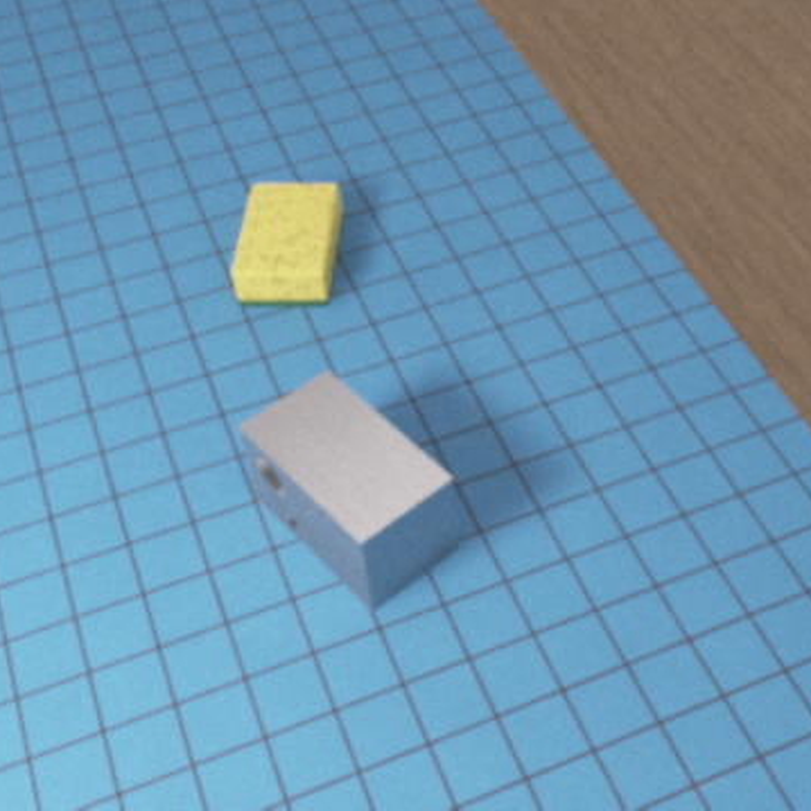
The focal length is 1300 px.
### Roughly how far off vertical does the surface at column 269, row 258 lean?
Approx. 89 deg

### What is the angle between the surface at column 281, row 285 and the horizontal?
Approx. 89 deg

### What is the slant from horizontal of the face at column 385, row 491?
Approx. 0 deg

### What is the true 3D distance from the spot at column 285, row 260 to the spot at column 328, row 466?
Approx. 21 cm

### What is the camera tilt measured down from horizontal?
Approx. 48 deg

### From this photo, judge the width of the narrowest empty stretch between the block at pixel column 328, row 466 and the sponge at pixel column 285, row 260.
Approx. 12 cm

